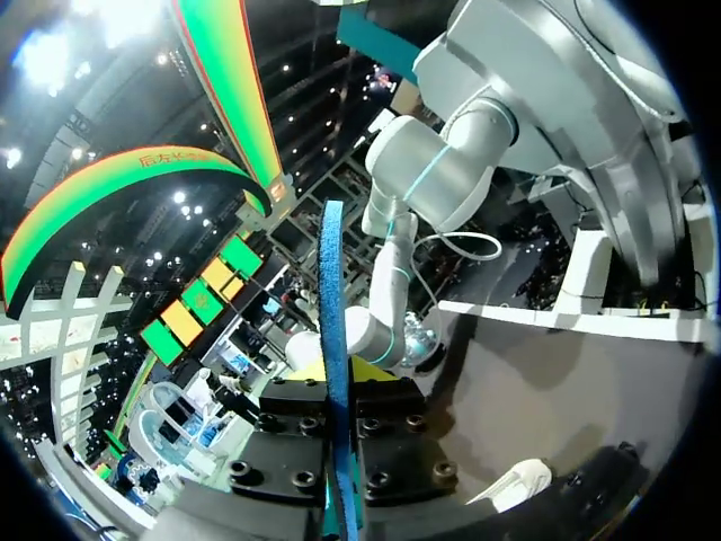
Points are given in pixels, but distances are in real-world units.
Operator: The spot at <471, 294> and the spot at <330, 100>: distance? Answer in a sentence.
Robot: They're about 6.32 m apart.
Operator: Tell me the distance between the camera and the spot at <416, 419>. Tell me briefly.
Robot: Maybe 0.07 m.
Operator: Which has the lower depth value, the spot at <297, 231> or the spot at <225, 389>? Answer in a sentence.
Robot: The spot at <297, 231> is closer.
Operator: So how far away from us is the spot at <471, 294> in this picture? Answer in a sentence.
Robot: That's 2.08 m.
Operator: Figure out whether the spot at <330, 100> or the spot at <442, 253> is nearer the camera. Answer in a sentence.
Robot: The spot at <442, 253> is the nearer one.
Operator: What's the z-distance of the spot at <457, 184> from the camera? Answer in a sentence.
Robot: The camera is 0.29 m from the spot at <457, 184>.
